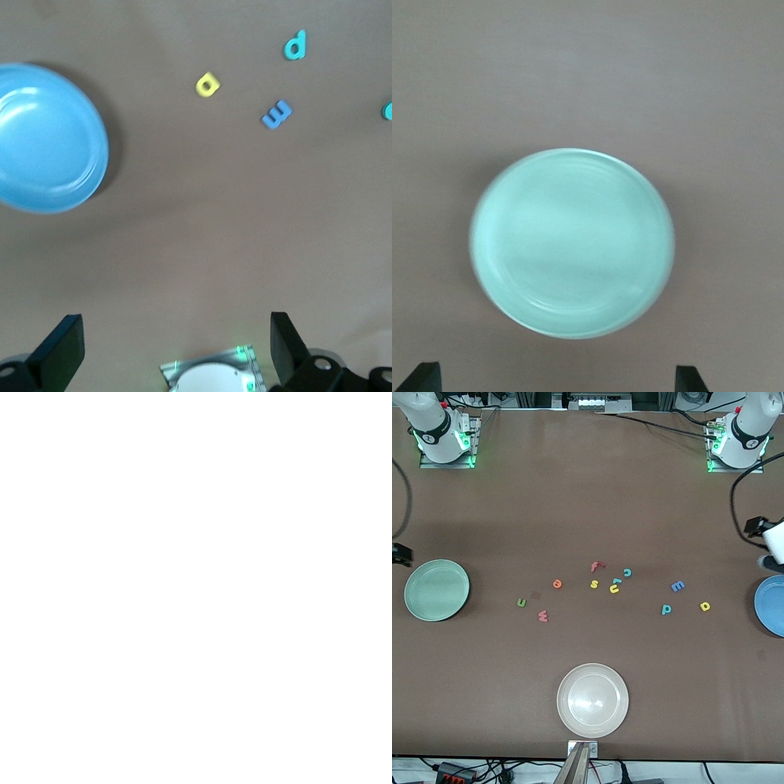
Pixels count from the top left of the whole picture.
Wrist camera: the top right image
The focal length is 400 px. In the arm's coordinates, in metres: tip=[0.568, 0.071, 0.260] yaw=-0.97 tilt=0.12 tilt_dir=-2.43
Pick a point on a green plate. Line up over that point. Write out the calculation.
Green plate: pixel (572, 244)
Where the gripper would land: (571, 227)
Error right in the image ≈ 0.001 m
Error up in the image ≈ -0.018 m
Image right, in the arm's axes = (cos(yaw), sin(yaw)) = (cos(-0.97), sin(-0.97)) = (0.565, -0.825)
Image up, in the arm's axes = (-sin(yaw), cos(yaw)) = (0.825, 0.565)
Move = error right × image right + error up × image up = 0.001 × (0.565, -0.825) + (-0.018) × (0.825, 0.565) = (-0.014, -0.011) m
Goal = tip + move = (0.568, 0.071) + (-0.014, -0.011) = (0.554, 0.060) m
Distance to move = √((-0.014)² + (-0.011)²) = 0.018 m
Lined up before moving (within 0.02 m)? 0.018 < 0.02, so yes
